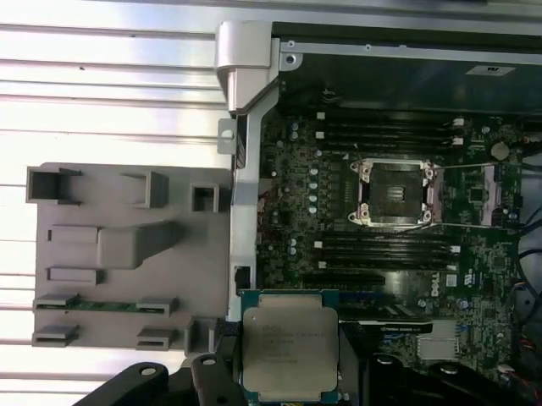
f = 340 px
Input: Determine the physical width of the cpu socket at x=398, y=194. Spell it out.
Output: nine centimetres
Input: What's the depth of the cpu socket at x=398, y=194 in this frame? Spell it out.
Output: thirty-seven centimetres
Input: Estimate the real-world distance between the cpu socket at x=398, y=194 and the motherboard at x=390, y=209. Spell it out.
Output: two centimetres
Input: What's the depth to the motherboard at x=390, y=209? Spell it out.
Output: thirty-seven centimetres
